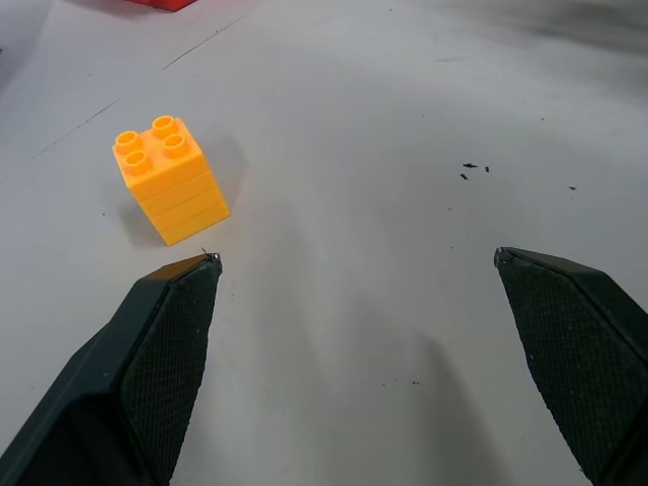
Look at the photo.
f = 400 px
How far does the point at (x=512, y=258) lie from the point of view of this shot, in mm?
The distance from the camera to the point at (x=512, y=258) comes out to 95 millimeters.
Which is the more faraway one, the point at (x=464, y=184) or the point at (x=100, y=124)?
Out of the point at (x=464, y=184) and the point at (x=100, y=124), the one further from the camera is the point at (x=100, y=124).
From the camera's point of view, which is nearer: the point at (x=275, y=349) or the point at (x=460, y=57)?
Between the point at (x=275, y=349) and the point at (x=460, y=57), the one more in the foreground is the point at (x=275, y=349).
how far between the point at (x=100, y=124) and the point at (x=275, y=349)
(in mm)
The point at (x=275, y=349) lies at a distance from the point at (x=100, y=124) of about 190 millimeters.
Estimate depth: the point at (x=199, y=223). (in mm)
The camera is separated from the point at (x=199, y=223) by 176 millimeters.
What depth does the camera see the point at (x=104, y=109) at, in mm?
The camera is separated from the point at (x=104, y=109) by 249 millimeters.
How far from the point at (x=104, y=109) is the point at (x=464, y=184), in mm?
The distance separating the point at (x=464, y=184) and the point at (x=104, y=109) is roughly 220 millimeters.
